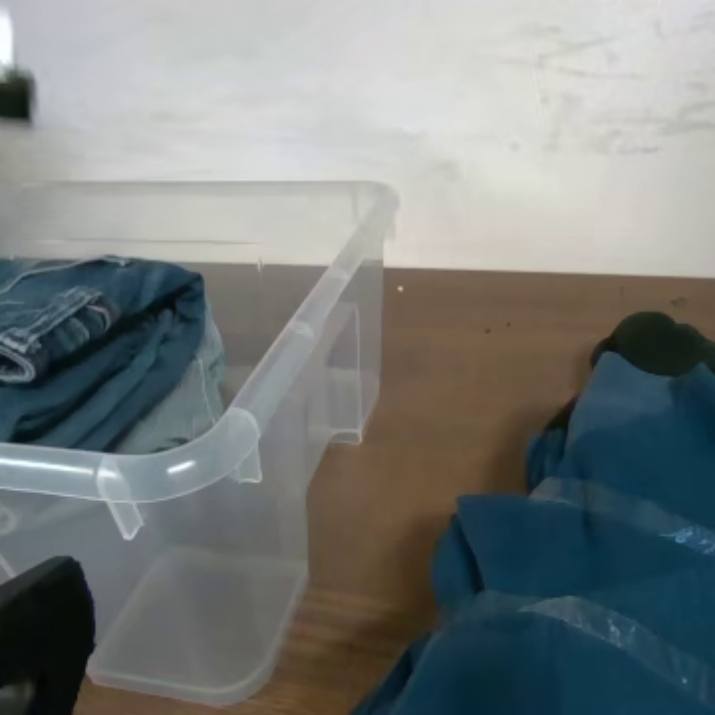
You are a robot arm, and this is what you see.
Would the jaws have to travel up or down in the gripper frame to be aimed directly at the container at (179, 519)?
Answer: down
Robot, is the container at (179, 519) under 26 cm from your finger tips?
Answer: Yes.
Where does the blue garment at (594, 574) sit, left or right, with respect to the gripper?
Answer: right
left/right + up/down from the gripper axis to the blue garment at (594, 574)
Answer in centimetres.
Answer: 6.7 to the right, 9.0 down
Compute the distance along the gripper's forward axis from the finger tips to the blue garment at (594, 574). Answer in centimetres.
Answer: 9.9
